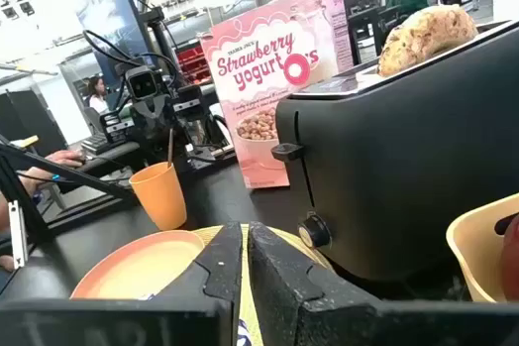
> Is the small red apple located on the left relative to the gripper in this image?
No
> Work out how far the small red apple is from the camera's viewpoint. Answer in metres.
0.224
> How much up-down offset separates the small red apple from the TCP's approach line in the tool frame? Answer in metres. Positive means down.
0.099
